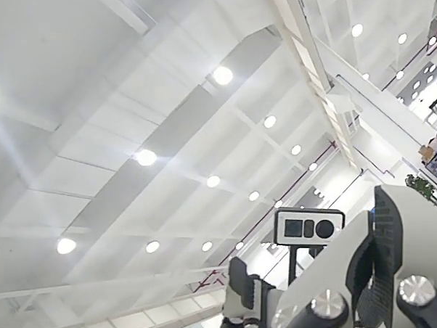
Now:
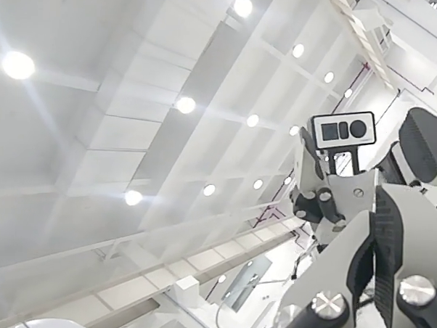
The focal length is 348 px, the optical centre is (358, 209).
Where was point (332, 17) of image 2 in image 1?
[307, 97]
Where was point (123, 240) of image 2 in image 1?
[43, 292]
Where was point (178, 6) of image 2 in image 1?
[159, 65]
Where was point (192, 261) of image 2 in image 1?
[117, 324]
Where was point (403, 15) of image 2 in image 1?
[372, 104]
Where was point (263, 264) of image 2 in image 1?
out of view
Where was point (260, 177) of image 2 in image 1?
[211, 239]
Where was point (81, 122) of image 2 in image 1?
[32, 159]
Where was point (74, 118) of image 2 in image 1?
[25, 154]
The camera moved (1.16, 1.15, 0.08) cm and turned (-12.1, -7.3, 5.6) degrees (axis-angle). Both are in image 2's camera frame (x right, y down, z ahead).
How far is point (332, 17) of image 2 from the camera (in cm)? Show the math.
In image 1: (307, 97)
Lens distortion: small
Corrected for the turn = (307, 97) rotated by (12.1, 7.3, -5.6) degrees = (334, 15)
Shift in x = 334 - 332 = 2 px, too small to triangulate
Depth by eye ≈ 526.9 cm
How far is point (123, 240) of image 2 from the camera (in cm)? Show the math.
In image 1: (43, 292)
Lens distortion: too large to triangulate
Depth by eye ≈ 435.6 cm
